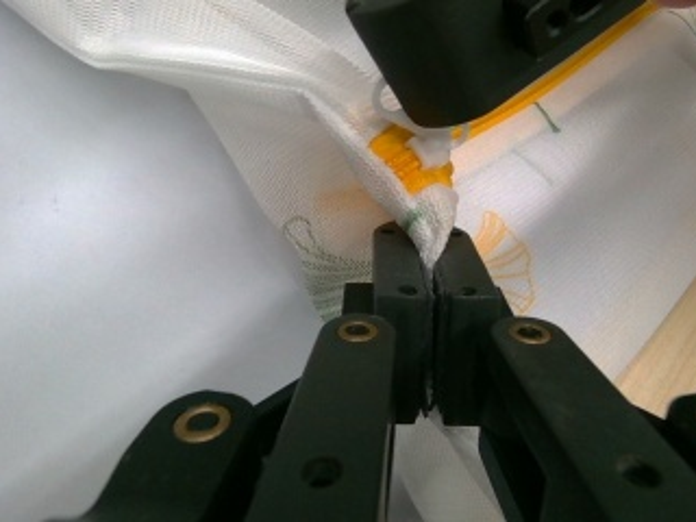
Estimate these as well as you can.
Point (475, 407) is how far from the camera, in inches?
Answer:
3.1 in
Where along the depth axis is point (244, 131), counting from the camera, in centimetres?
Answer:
11.6 cm
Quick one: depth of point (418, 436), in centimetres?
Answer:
11.2 cm
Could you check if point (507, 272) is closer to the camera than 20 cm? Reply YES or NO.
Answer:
YES
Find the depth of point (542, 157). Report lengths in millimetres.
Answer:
157 mm
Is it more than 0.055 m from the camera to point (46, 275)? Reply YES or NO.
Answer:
YES
